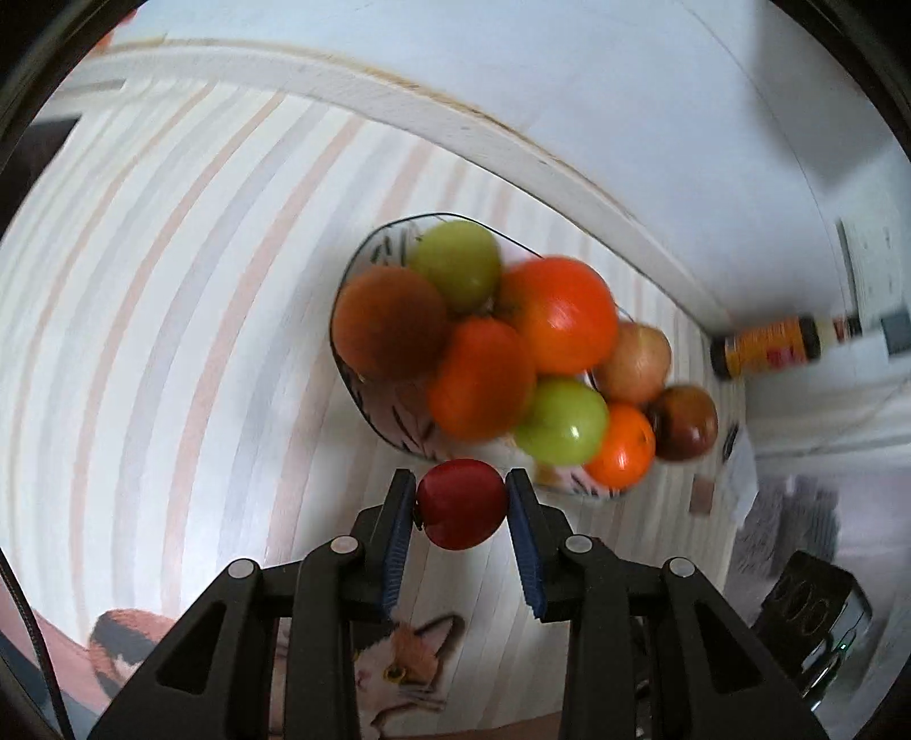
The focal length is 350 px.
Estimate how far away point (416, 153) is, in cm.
23.4
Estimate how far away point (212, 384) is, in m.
0.156
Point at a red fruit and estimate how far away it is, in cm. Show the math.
Pixel: (463, 504)
Edges: (419, 522), (504, 484)
Size in pixels = √((504 - 419)² + (522 - 484)²) = 93 px
Real size ≈ 3.1 cm
Depth = focal length · real size / size in pixels = 350 · 3.1 / 93 = 11.7 cm
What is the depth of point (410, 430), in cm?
18.7
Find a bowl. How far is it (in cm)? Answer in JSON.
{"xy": [365, 393], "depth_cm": 18.5}
